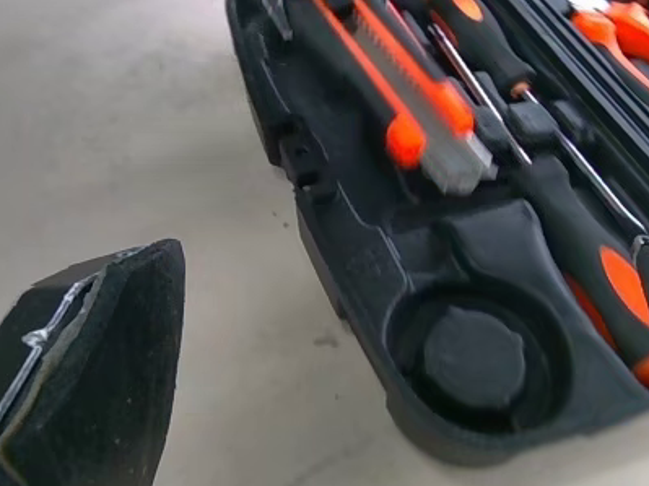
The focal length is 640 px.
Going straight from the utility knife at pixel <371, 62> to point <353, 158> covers 38mm.
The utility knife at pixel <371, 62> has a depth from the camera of 242mm.
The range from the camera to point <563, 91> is 278mm.
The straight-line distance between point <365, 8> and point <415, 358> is 135mm.
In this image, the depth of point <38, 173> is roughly 255mm.
